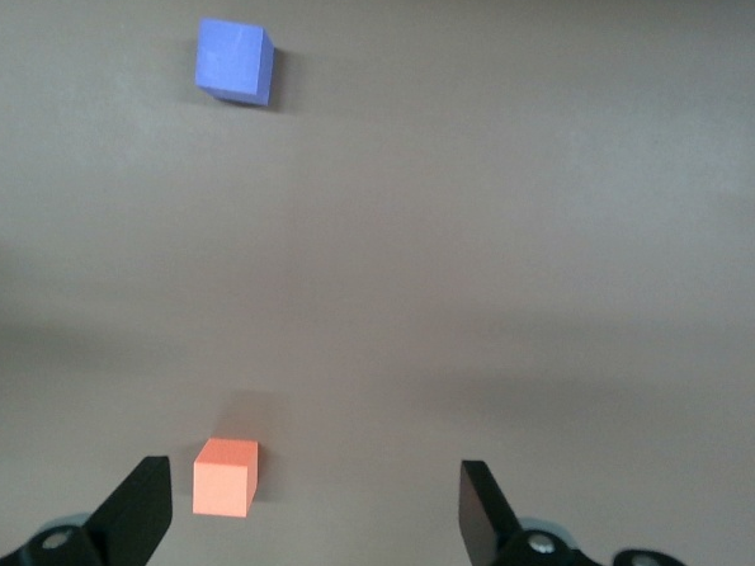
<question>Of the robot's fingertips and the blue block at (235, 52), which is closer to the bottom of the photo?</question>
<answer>The robot's fingertips are closer to the bottom edge than the blue block at (235, 52).</answer>
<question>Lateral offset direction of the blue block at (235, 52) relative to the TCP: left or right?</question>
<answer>Looks like left.</answer>
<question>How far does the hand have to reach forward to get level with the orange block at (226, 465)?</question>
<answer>The orange block at (226, 465): 0.363m.</answer>
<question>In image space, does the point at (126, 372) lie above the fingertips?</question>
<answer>Yes.</answer>
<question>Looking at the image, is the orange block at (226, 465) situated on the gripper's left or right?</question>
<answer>Left for the orange block at (226, 465).</answer>
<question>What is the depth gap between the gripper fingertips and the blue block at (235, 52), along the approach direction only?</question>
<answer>Approximately 0.322m.</answer>
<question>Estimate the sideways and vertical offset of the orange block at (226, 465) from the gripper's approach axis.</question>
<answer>Go 0.125m to the left and 0.178m down.</answer>
